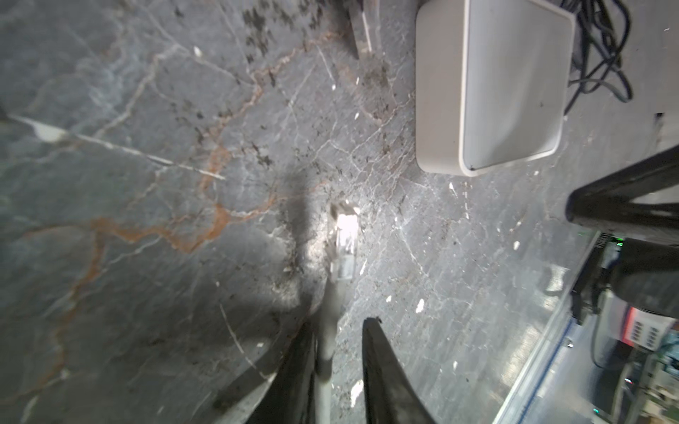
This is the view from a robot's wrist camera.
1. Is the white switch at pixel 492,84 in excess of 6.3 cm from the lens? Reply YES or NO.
YES
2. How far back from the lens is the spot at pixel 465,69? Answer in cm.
8.8 cm.
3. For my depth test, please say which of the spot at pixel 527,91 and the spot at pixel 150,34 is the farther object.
The spot at pixel 527,91.
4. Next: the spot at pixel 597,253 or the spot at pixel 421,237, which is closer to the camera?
That would be the spot at pixel 421,237.
